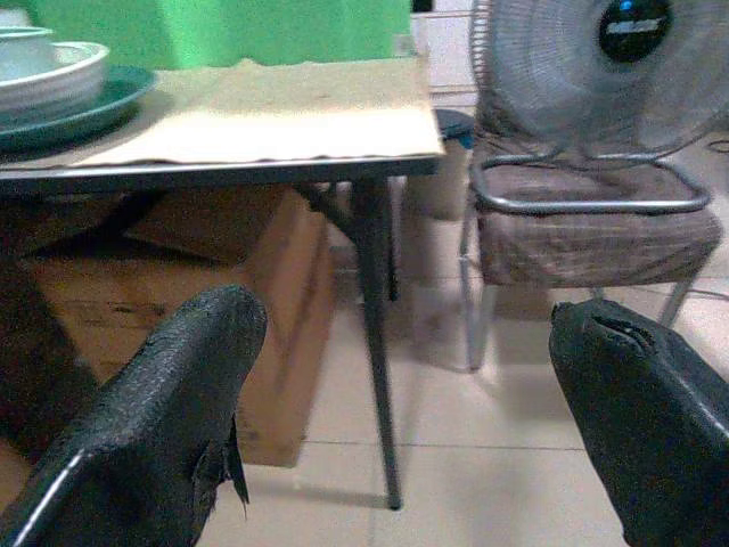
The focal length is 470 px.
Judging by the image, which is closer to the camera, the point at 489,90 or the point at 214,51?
the point at 214,51

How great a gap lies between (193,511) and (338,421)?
90.3cm

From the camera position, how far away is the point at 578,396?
90 mm

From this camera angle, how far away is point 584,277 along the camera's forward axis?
808 mm

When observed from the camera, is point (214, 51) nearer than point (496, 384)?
Yes

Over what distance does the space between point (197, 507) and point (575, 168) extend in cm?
96.8

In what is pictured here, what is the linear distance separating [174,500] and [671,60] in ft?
2.759

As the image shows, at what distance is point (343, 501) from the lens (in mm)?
823

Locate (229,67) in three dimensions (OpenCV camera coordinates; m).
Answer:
(-0.188, -0.283, 0.636)

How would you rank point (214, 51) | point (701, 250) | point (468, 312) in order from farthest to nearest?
point (468, 312) > point (701, 250) > point (214, 51)

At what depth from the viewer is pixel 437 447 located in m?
0.882

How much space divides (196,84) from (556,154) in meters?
0.669

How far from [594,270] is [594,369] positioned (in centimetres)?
79.6

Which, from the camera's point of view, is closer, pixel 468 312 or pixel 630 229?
pixel 630 229

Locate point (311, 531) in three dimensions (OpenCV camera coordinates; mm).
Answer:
(-94, 438, 791)

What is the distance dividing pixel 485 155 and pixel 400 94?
49.5cm

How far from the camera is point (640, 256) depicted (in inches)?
30.43

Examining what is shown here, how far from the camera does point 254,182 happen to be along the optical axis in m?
0.383

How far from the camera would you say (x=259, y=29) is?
2.045 ft

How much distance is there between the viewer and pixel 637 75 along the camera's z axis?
0.689 meters

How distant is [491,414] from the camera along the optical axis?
923mm

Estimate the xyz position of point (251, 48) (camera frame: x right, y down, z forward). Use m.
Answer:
(-0.159, -0.310, 0.637)

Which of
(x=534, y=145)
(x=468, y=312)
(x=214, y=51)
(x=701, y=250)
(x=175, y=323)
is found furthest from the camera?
(x=468, y=312)
